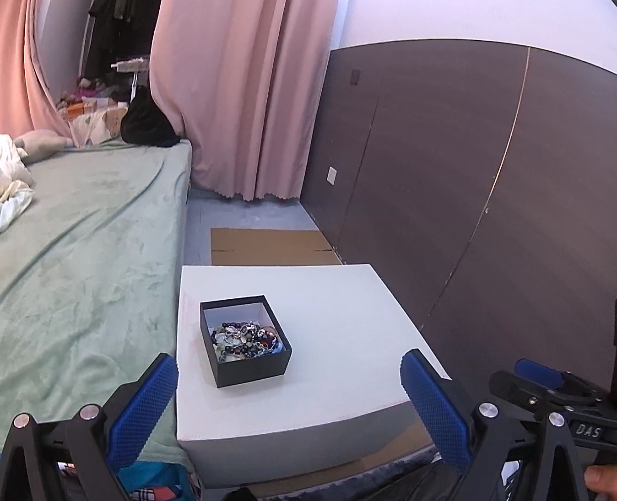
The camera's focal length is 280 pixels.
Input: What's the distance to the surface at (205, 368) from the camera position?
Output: Close to 36.2 centimetres.
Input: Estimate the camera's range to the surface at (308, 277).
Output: It's about 61.3 centimetres away.
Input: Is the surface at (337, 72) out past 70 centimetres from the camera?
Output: yes
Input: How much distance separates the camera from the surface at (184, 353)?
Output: Depth: 37.3 centimetres.
